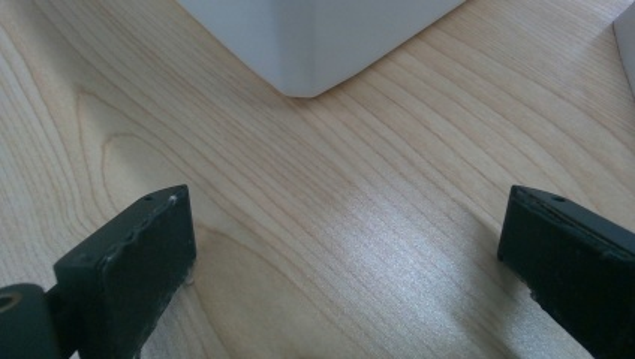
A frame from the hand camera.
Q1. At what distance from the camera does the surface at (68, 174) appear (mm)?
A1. It's roughly 112mm from the lens.

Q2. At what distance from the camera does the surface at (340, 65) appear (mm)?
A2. It's roughly 101mm from the lens.

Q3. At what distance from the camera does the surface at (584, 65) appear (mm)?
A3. It's roughly 132mm from the lens.

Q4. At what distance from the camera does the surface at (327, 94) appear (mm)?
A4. It's roughly 126mm from the lens.

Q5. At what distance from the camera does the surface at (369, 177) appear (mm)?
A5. It's roughly 110mm from the lens.

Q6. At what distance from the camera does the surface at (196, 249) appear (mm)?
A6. It's roughly 100mm from the lens.

